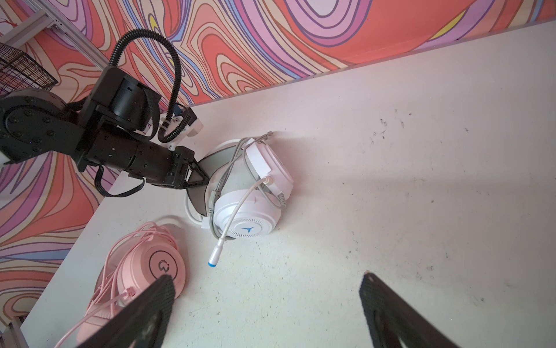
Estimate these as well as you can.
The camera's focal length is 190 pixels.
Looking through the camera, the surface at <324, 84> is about 17.3 inches away.
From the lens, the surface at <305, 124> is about 15.9 inches away.
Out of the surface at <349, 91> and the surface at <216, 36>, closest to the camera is the surface at <349, 91>.
